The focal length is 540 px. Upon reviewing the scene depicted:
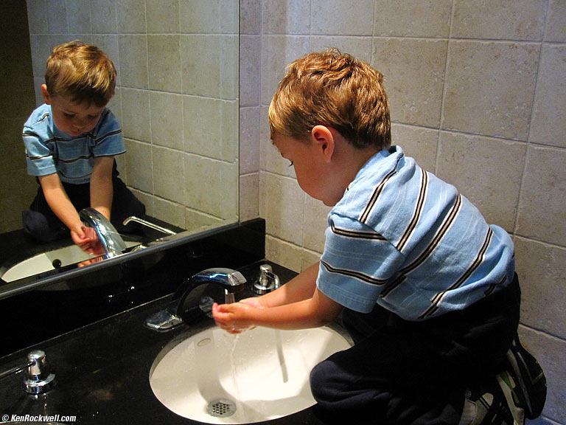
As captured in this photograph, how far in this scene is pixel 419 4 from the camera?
0.95 meters

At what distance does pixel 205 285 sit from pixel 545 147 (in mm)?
658

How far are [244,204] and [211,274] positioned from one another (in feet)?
1.18

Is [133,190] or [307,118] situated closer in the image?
[307,118]

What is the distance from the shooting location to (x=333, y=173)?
2.66 feet

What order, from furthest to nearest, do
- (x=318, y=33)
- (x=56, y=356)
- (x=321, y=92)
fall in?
(x=318, y=33), (x=56, y=356), (x=321, y=92)

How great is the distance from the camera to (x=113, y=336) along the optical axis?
1.02 meters

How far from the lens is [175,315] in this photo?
109 cm

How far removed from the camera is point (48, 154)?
965 millimetres

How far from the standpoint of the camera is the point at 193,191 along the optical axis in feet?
4.11

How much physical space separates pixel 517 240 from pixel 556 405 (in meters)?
0.29

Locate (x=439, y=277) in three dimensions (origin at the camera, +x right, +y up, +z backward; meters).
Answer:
(0.22, -0.09, -0.76)

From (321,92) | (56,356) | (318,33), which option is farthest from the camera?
(318,33)

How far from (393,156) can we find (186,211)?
0.60m

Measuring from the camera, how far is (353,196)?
744 millimetres

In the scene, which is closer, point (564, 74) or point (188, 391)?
point (564, 74)

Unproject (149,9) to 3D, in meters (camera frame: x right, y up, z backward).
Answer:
(-0.27, 0.41, -1.09)

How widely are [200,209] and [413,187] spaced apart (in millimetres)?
635

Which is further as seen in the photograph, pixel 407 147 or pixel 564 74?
pixel 407 147

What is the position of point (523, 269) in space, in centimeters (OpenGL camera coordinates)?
(41, -10, -92)

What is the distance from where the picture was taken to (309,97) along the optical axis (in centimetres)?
77

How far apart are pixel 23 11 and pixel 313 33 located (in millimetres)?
552

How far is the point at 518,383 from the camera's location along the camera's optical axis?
81cm
